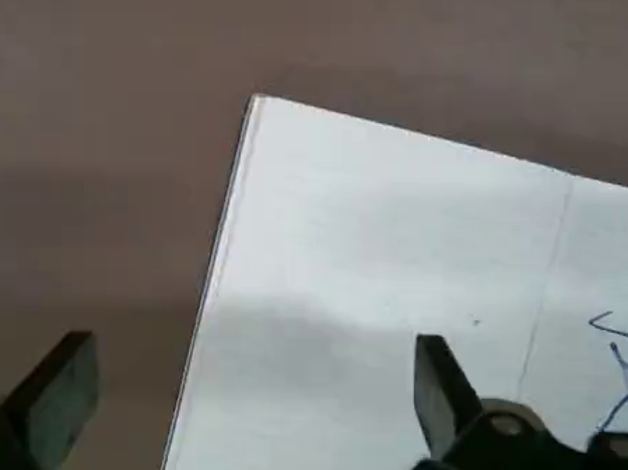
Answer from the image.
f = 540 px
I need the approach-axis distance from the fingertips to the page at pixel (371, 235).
Roughly 0.077 m ahead of the tips.

